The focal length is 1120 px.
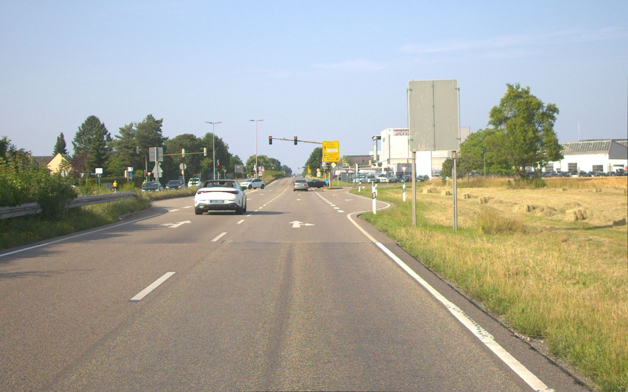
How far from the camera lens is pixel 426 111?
31822 mm

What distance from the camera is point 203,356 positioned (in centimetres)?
942

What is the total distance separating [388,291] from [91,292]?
12.6 ft

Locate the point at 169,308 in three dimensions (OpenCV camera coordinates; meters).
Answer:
(-1.61, 1.31, 12.65)

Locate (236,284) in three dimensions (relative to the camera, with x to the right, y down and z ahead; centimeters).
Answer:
(-104, 127, 1548)

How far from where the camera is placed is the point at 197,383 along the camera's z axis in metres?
8.31

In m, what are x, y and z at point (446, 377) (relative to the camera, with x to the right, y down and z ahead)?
(1.02, 1.40, 8.50)

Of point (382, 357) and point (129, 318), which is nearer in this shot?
point (382, 357)

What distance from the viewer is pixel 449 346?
10133 millimetres

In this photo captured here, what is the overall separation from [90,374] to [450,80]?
2434 centimetres

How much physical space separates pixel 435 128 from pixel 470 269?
48.3ft

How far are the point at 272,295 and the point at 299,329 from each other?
3.15m

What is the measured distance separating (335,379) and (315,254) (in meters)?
12.7

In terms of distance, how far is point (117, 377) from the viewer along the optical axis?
8.46 meters

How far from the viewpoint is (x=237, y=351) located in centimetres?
971

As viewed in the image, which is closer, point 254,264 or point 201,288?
point 201,288

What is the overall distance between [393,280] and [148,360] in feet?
25.0

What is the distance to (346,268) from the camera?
60.0ft

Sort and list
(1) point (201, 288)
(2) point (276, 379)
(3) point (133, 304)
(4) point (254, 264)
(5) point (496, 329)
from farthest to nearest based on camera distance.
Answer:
1. (4) point (254, 264)
2. (1) point (201, 288)
3. (3) point (133, 304)
4. (5) point (496, 329)
5. (2) point (276, 379)

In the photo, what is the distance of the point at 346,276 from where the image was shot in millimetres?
16957

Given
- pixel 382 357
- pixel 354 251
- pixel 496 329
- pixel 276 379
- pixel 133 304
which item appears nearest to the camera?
pixel 276 379

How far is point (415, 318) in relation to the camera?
11.9 metres

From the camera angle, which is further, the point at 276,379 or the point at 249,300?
the point at 249,300
